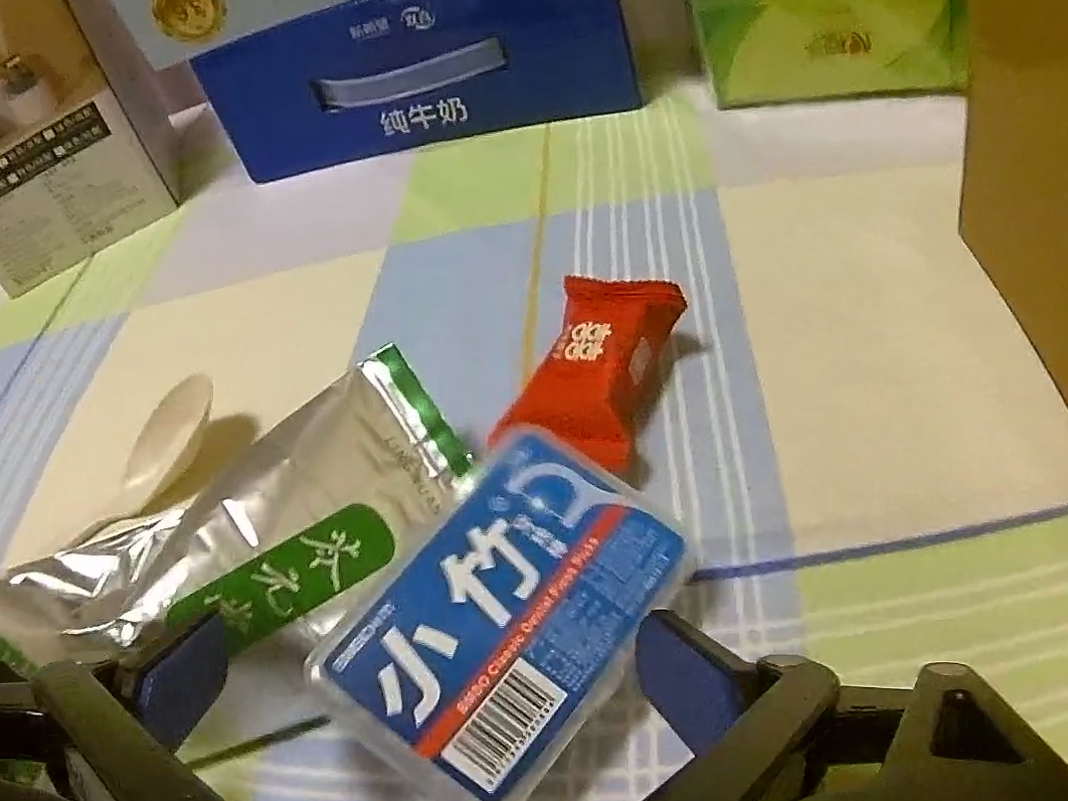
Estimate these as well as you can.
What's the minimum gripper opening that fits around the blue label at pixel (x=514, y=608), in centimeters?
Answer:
About 4.8 cm across.
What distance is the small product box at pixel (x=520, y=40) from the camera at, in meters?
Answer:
The camera is 0.329 m from the small product box at pixel (x=520, y=40).
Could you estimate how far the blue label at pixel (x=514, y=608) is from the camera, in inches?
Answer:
It's 6.2 in away.
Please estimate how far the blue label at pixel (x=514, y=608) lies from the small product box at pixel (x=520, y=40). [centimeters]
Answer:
28.8 cm
